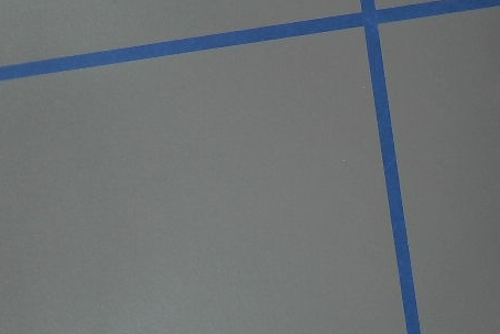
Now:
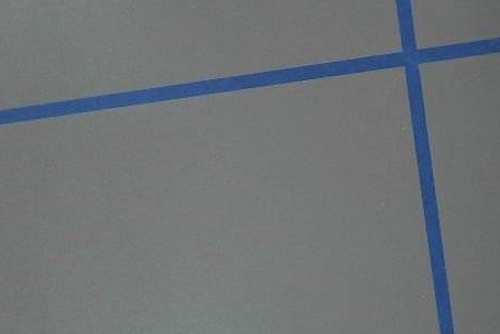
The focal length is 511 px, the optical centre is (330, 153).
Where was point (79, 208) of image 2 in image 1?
[51, 166]
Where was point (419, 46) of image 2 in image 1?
[377, 7]
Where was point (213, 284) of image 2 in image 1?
[180, 239]
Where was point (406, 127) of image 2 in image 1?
[366, 85]
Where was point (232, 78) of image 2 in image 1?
[198, 39]
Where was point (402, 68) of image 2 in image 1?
[361, 28]
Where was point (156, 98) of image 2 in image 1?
[124, 58]
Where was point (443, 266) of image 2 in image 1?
[402, 220]
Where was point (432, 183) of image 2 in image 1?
[391, 140]
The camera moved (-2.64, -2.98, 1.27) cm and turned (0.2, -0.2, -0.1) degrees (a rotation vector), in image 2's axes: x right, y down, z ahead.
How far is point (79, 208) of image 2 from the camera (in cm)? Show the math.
Same point in image 1: (51, 166)
Lens distortion: small
Without the rotation = (51, 166) rotated by (-0.2, 0.2, 0.1) degrees = (53, 167)
Parallax in y = 167 - 208 = -41 px
Pixels from centre = 167 - 153 = 14 px
Depth = (focal length * move down - pixels from centre * move ahead) / parallax = (511 * (-2.98) - 14 * 1.27) / (-41) = (-1522.78 - 17.78) / (-41) = -1540.56 / (-41) = 37.6 cm
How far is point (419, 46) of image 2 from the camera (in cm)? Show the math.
Same point in image 1: (377, 7)
Lens distortion: small
Without the rotation = (377, 7) rotated by (-0.2, 0.2, 0.1) degrees = (379, 9)
Parallax in x = 379 - 419 = -40 px
Pixels from centre = 379 - 330 = 49 px
Depth = (focal length * move right - pixels from centre * move ahead) / parallax = (511 * (-2.64) - 49 * 1.27) / (-40) = (-1349.04 - 62.23) / (-40) = -1411.27 / (-40) = 35.3 cm
